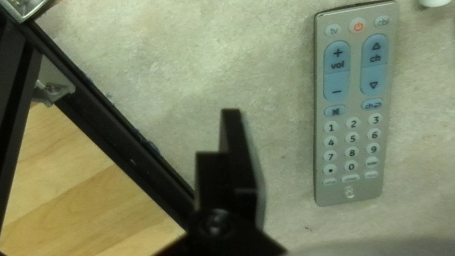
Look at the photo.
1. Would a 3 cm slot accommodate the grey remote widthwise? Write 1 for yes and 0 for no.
0
